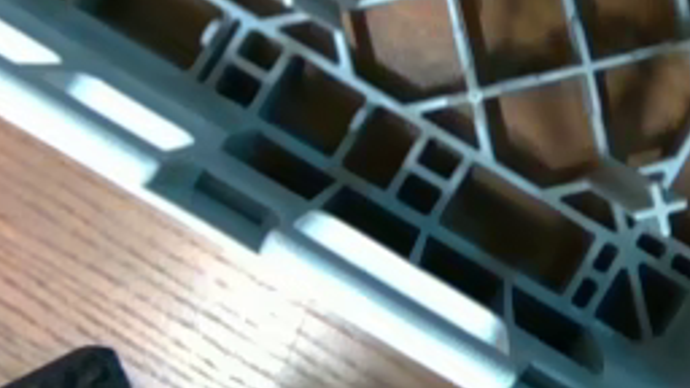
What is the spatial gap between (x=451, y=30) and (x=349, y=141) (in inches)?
1.97

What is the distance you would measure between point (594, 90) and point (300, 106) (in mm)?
97

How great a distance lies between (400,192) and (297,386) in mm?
76

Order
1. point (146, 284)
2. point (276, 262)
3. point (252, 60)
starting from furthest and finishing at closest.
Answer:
point (146, 284) → point (252, 60) → point (276, 262)

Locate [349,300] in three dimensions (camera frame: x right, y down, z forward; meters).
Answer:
(0.002, 0.024, 0.211)

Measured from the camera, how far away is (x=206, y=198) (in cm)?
22.3

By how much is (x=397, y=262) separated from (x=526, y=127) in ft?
0.269

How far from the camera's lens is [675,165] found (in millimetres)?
274

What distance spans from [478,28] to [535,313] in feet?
0.316

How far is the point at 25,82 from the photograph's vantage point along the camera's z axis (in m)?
0.210

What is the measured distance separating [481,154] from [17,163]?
0.154 m

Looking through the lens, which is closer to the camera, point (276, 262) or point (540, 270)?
point (276, 262)

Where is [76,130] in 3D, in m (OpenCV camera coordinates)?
(-0.057, -0.015, 0.208)

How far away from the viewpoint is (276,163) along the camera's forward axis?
28.8 centimetres

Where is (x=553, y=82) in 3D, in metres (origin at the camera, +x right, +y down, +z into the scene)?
(0.070, -0.037, 0.287)

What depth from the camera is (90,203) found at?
319mm

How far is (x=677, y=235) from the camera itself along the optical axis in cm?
28.2

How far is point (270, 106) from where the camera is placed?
0.297 m

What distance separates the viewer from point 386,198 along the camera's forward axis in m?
0.289

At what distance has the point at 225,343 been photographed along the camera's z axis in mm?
317

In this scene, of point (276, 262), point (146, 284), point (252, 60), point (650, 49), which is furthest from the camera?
point (146, 284)

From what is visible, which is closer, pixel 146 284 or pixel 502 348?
pixel 502 348
